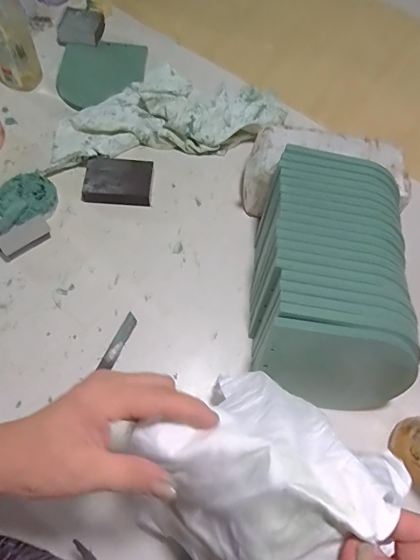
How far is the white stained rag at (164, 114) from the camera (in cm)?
64.0
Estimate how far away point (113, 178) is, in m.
0.584
